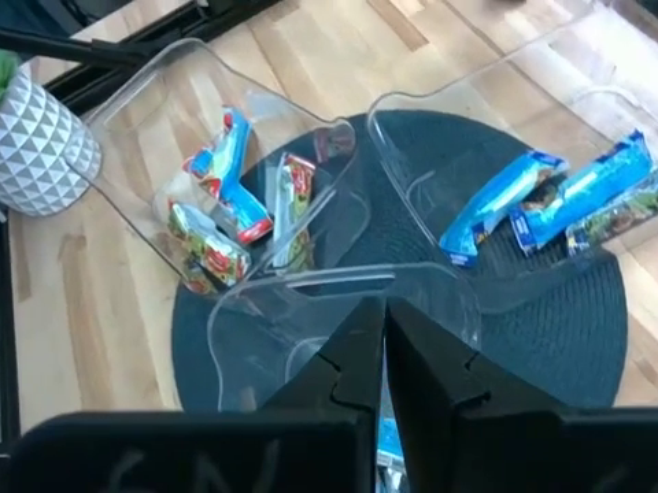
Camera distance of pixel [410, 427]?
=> Seen from the camera, pixel [410, 427] lies at a depth of 8.3 cm.
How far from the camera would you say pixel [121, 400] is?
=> From the lens, pixel [121, 400] is about 40.6 cm away.
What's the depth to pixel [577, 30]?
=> The camera sees pixel [577, 30] at a depth of 43.5 cm.
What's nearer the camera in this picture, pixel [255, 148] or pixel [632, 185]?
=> Comparing pixel [255, 148] and pixel [632, 185], the smaller distance from the camera belongs to pixel [632, 185].
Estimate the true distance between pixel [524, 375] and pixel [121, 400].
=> A straight line from pixel [524, 375] to pixel [121, 400] would be 34.2 cm long.
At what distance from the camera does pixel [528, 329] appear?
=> From the viewpoint of this photo, pixel [528, 329] is 32.9 cm away.
